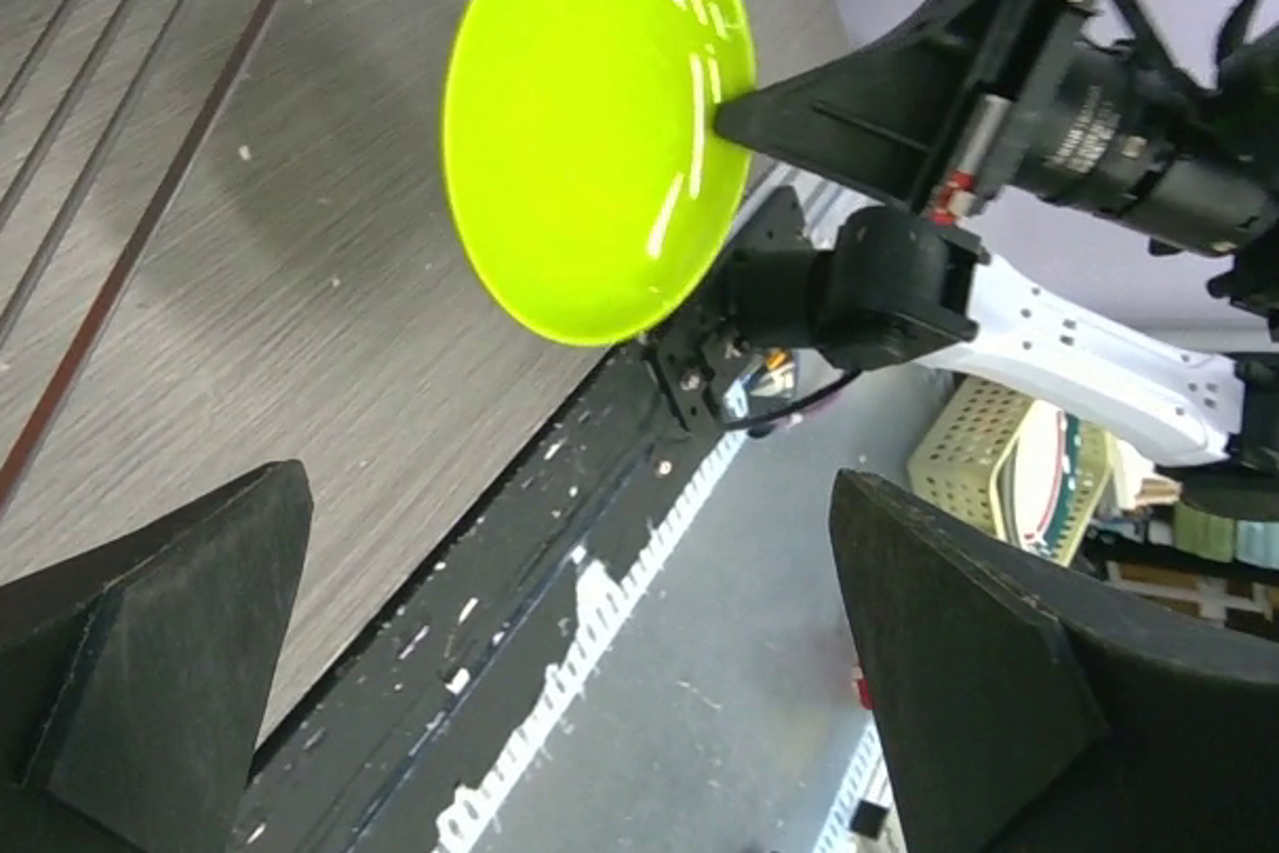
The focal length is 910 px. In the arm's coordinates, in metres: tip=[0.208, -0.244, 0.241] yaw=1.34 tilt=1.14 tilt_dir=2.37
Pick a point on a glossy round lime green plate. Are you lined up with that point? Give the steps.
Glossy round lime green plate: at (603, 51)
Where the gripper would land if lowered vertically: (60, 423)
Gap right in the image ≈ 0.129 m
Gap up in the image ≈ 0.129 m
Image right, in the arm's axes = (cos(yaw), sin(yaw)) = (cos(1.34), sin(1.34)) = (0.229, 0.973)
Image up, in the arm's axes = (-sin(yaw), cos(yaw)) = (-0.973, 0.229)
Move = gap right × image right + gap up × image up = 0.129 × (0.229, 0.973) + 0.129 × (-0.973, 0.229) = (-0.096, 0.155) m
Goal = tip + move = (0.208, -0.244) + (-0.096, 0.155) = (0.112, -0.089) m
Distance to move = √((-0.096)² + 0.155²) = 0.182 m
Lined up (within 0.02 m)? 0.182 ≥ 0.02, so no
